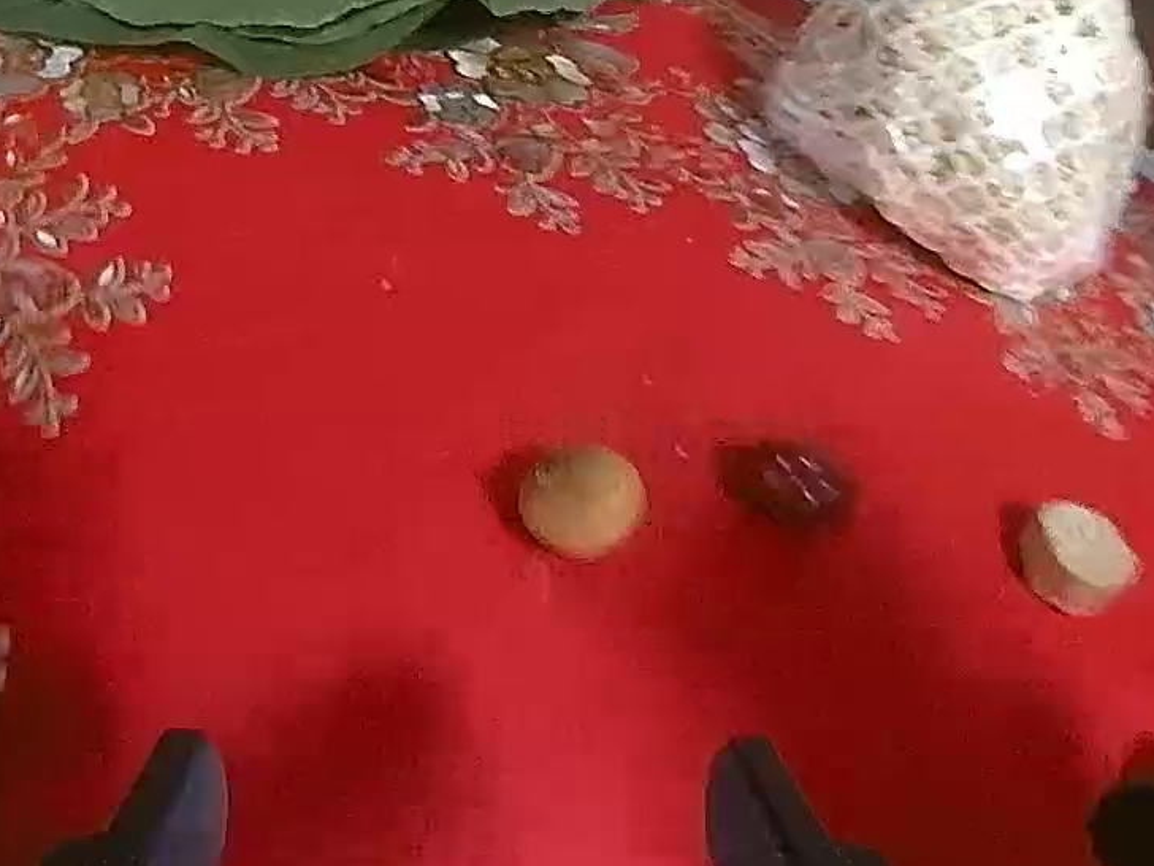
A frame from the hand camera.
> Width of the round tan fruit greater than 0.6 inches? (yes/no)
Yes.
